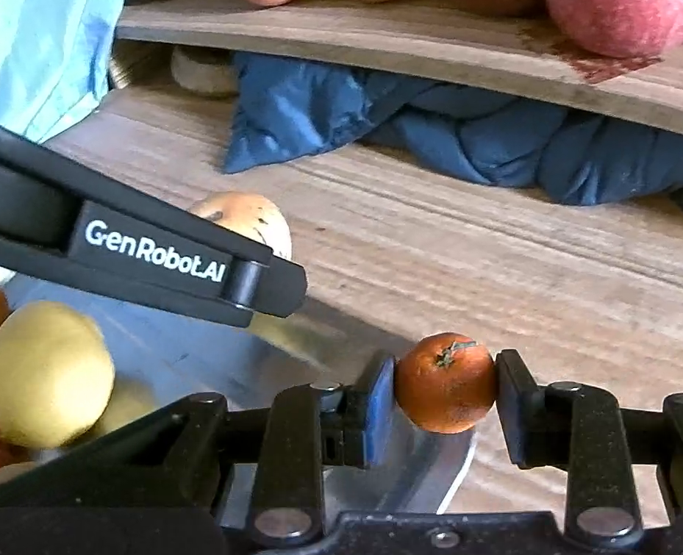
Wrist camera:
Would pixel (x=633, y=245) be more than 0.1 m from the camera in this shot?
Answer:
Yes.
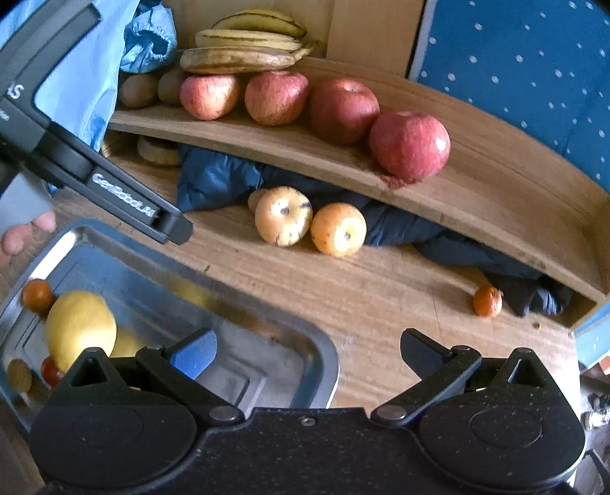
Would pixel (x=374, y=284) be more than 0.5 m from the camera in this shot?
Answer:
No.
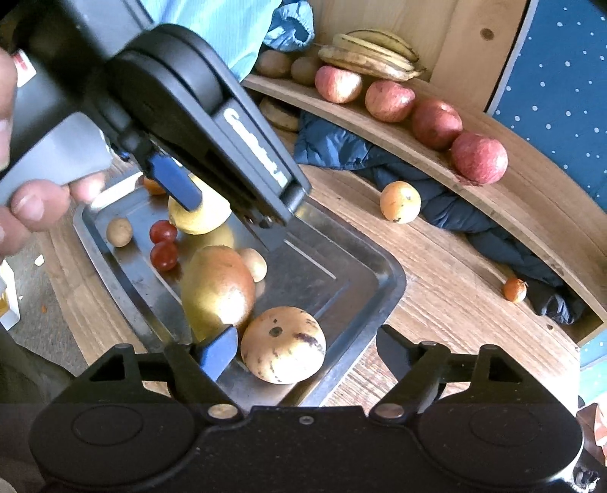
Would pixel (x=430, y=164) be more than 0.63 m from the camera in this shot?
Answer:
No.
